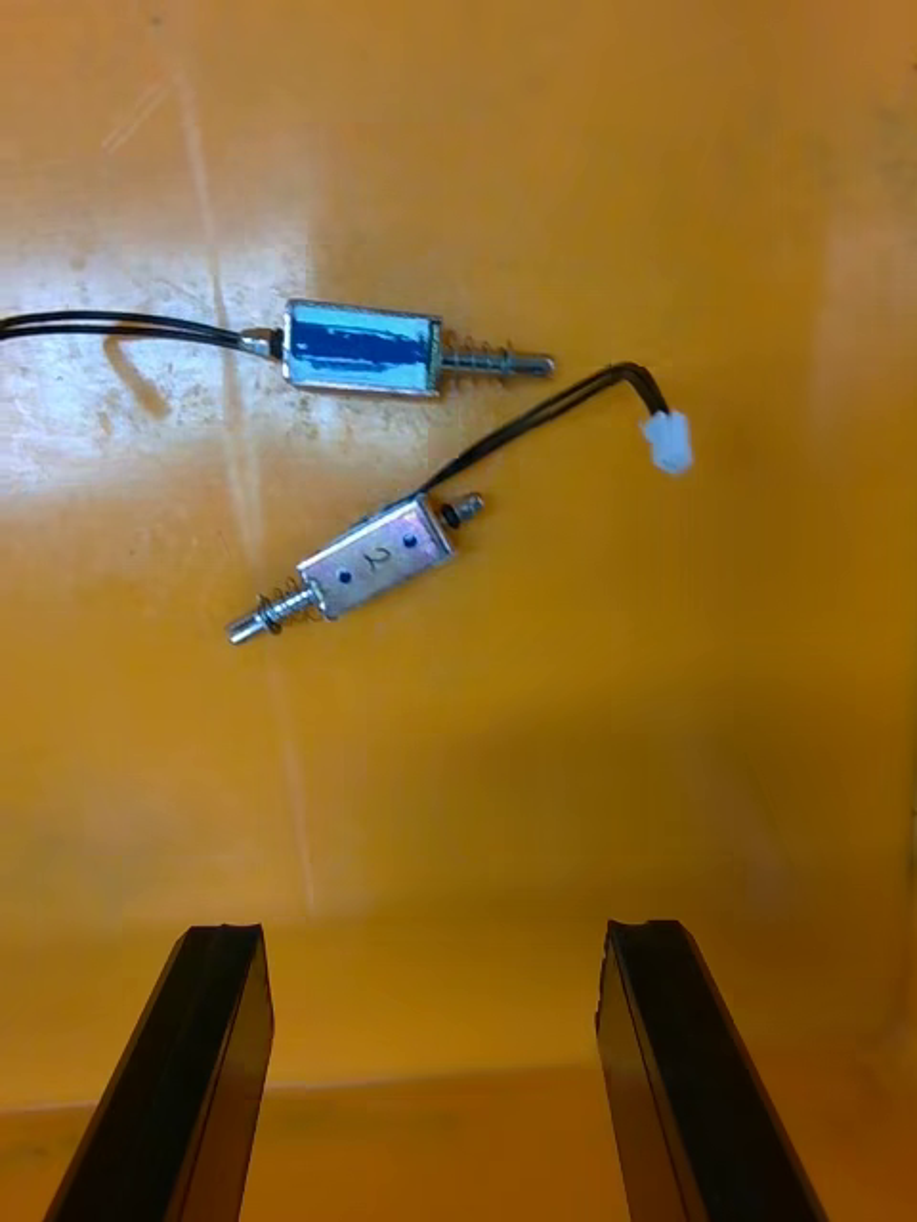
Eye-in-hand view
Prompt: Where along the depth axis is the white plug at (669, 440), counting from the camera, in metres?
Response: Roughly 0.162 m

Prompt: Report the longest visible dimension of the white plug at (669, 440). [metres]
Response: Roughly 0.013 m

